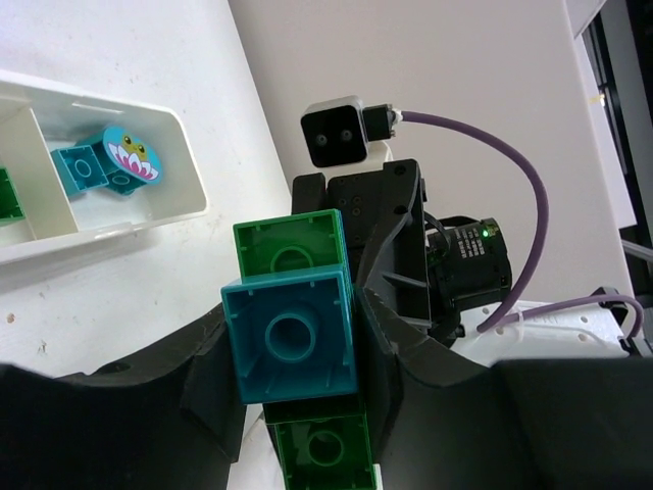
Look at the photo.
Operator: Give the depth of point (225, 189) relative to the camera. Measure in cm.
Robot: 53
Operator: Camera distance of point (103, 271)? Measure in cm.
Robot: 31
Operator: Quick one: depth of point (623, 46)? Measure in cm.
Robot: 313
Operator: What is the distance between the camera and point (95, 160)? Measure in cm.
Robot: 30
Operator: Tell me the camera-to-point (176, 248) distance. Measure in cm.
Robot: 40
